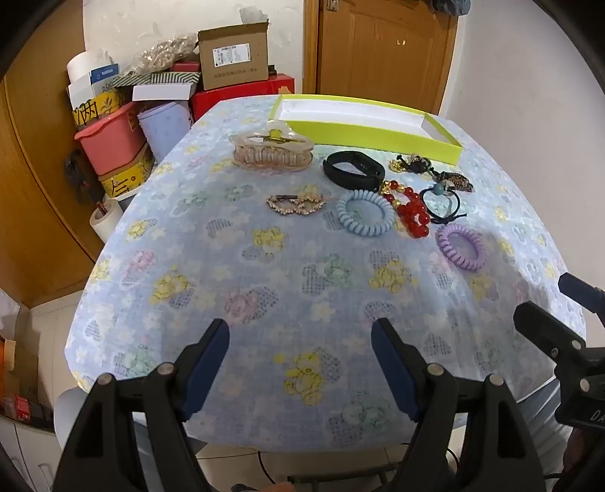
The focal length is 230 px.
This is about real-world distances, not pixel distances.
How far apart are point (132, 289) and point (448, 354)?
0.768 ft

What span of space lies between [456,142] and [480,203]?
11.6 cm

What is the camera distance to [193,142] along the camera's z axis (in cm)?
29.3

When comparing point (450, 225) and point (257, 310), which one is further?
point (450, 225)

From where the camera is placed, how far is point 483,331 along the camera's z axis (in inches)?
5.07

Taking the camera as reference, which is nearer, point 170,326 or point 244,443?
point 244,443

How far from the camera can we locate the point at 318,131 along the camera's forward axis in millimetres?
260

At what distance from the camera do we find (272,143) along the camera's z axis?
214mm

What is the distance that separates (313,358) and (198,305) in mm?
82

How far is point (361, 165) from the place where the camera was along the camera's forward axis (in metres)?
0.233

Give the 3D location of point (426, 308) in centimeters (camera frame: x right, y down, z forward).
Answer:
(8.9, 3.4, 14.2)

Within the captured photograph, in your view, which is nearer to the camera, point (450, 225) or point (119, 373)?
point (119, 373)

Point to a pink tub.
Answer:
(111, 142)

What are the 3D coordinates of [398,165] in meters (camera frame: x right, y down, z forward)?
(0.120, -0.114, 0.247)

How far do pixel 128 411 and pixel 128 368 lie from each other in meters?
0.075

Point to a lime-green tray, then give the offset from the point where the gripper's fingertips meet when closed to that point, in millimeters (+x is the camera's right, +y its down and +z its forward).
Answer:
(378,137), offset (102, -193, 128)

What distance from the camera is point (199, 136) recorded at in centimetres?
30.5

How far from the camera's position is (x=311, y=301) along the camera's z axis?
147 millimetres

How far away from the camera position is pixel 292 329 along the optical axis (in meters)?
0.135
